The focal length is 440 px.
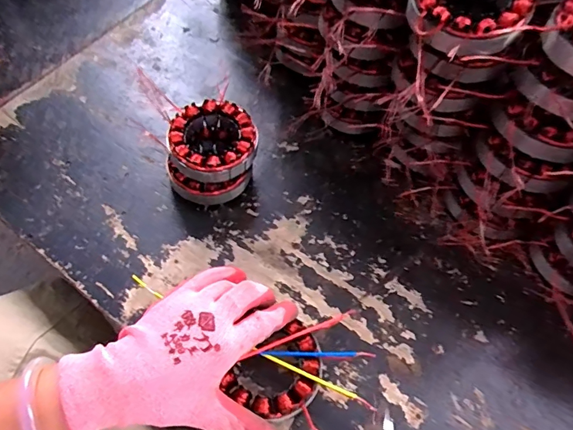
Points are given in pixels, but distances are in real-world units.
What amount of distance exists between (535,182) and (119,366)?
14.44 inches

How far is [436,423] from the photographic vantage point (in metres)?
0.36

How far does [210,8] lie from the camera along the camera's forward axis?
61.1cm

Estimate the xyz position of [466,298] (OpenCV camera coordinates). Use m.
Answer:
(0.164, 0.078, 0.419)

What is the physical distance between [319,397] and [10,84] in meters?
0.53

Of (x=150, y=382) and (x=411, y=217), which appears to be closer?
(x=150, y=382)

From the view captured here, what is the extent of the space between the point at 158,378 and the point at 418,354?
228 millimetres

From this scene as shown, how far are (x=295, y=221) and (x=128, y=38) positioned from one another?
344 millimetres

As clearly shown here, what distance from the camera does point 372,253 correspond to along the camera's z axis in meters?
0.44

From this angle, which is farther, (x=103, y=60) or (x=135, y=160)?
(x=103, y=60)

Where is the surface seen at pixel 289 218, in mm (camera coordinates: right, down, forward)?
(2, 5, 455)

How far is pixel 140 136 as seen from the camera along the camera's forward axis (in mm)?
495

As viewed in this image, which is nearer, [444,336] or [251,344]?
[251,344]

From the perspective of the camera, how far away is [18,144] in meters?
0.48

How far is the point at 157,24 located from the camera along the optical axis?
58.9 centimetres

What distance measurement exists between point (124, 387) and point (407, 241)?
0.30 m

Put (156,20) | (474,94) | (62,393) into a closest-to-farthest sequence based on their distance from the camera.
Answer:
(62,393), (474,94), (156,20)

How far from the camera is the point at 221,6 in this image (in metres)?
0.62

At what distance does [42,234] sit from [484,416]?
43.7cm

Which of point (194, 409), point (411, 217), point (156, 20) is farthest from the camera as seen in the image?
point (156, 20)

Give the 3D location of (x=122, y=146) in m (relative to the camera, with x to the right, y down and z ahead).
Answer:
(-0.190, -0.078, 0.491)

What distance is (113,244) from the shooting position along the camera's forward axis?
1.374ft

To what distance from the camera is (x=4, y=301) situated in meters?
0.41
